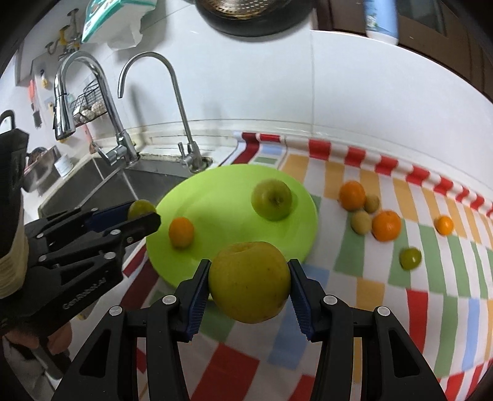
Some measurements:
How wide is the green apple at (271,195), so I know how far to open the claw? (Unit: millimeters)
48mm.
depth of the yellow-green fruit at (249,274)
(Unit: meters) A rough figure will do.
0.09m.
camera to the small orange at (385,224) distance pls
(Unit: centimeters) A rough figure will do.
18cm.
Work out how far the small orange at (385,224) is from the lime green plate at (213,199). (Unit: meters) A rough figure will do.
0.24m.
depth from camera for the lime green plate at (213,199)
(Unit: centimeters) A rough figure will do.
28cm.
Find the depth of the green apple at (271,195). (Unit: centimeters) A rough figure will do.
21cm.
